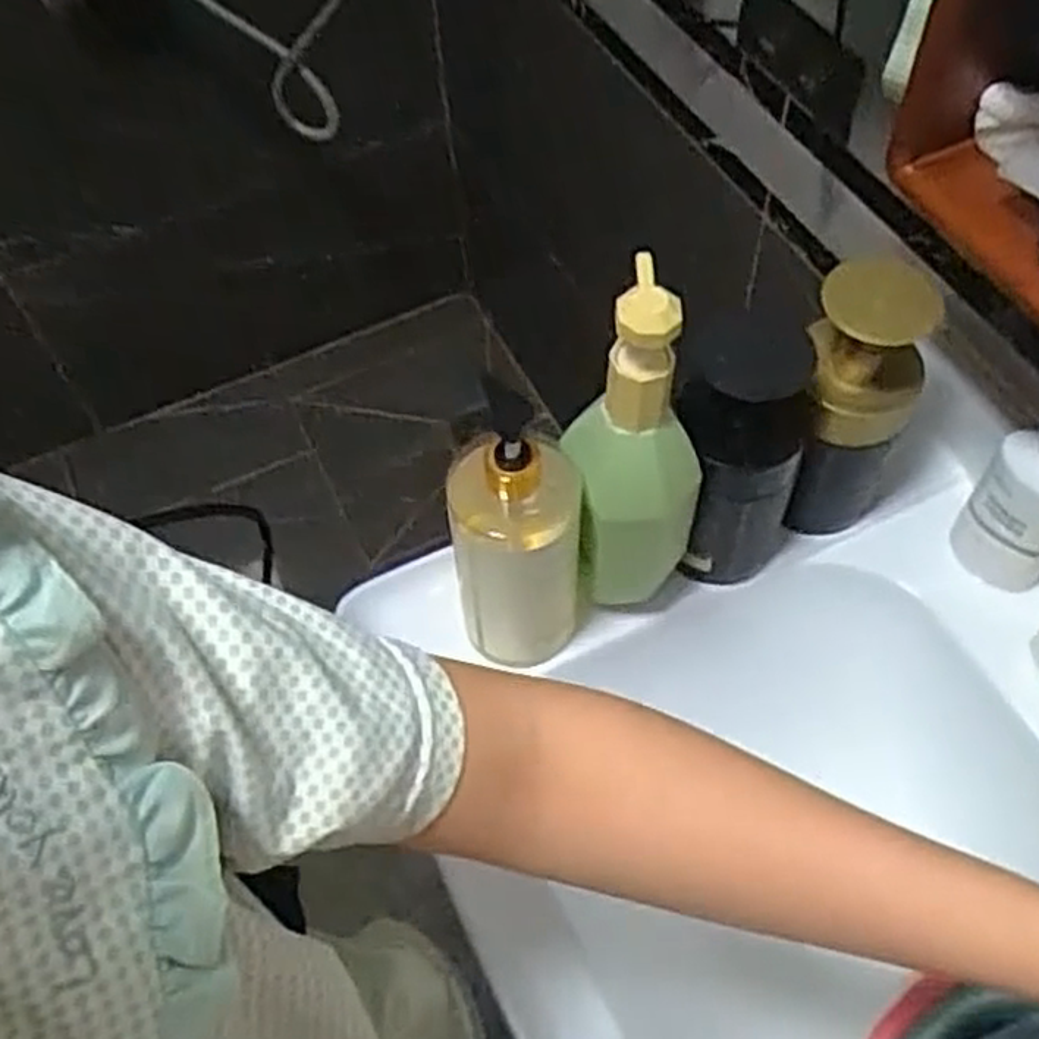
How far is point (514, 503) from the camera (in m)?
0.583
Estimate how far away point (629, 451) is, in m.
0.567
